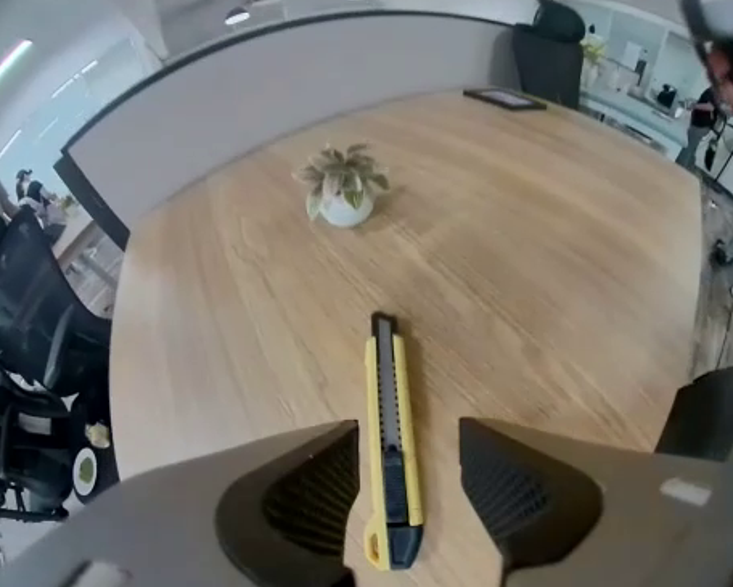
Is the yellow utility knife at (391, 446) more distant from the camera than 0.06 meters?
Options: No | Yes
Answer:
Yes
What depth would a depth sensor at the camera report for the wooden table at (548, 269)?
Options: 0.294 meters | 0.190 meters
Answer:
0.190 meters
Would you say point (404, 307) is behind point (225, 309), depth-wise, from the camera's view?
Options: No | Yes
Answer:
No
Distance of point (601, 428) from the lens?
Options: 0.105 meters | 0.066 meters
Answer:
0.105 meters
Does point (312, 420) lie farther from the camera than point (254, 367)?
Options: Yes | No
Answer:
No
